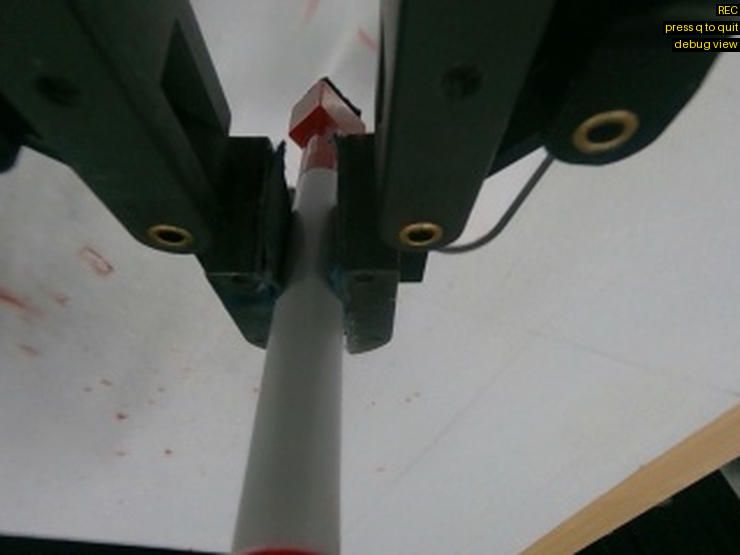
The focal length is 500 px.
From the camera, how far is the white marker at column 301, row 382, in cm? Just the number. 7.3
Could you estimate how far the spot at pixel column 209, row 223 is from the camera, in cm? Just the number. 7.4
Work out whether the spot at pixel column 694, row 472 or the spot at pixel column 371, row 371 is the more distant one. spot at pixel column 694, row 472
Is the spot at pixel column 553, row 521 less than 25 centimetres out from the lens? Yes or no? No
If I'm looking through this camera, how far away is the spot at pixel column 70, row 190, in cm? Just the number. 17.2
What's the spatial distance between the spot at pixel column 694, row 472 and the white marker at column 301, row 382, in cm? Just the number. 39.3
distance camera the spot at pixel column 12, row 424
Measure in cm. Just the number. 25.3
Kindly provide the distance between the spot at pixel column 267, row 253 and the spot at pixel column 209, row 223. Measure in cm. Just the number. 1.2
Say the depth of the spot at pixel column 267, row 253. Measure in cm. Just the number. 8.4
